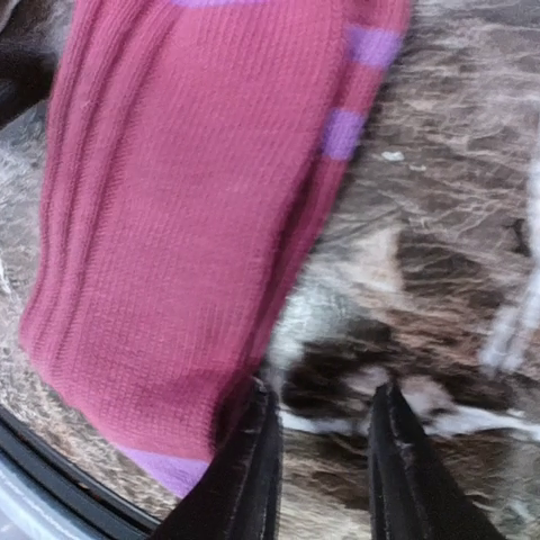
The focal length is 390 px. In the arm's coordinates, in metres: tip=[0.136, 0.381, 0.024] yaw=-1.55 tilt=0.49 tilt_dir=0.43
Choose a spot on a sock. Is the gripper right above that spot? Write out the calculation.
Sock: at (206, 118)
Where the gripper would land: (338, 383)
Offset right in the picture ≈ -0.024 m
Offset up in the picture ≈ 0.062 m
Picture right, in the arm's axes = (cos(yaw), sin(yaw)) = (cos(-1.55), sin(-1.55)) = (0.021, -1.000)
Picture up, in the arm's axes = (-sin(yaw), cos(yaw)) = (1.000, 0.021)
Move = offset right × picture right + offset up × picture up = -0.024 × (0.021, -1.000) + 0.062 × (1.000, 0.021) = (0.061, 0.025) m
Target = tip + move = (0.136, 0.381) + (0.061, 0.025) = (0.197, 0.406) m
Distance to move = √(0.061² + 0.025²) = 0.066 m
Lined up (within 0.02 m)? 0.066 ≥ 0.02, so no
